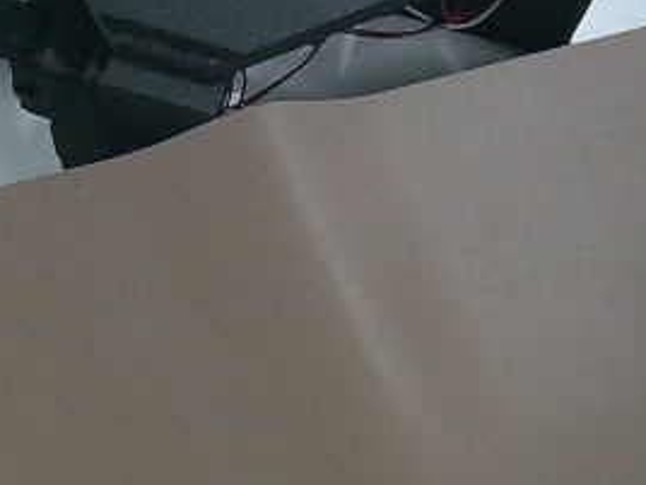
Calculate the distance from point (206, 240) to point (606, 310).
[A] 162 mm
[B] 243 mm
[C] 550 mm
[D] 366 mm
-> [A] 162 mm
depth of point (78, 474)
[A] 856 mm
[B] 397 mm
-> [B] 397 mm
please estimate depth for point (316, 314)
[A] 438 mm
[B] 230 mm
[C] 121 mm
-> [A] 438 mm
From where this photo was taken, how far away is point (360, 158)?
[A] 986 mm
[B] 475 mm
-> [B] 475 mm
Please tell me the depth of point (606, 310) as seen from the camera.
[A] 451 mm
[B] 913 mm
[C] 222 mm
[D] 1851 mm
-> [A] 451 mm
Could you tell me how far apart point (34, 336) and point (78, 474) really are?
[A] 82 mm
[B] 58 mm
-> [B] 58 mm
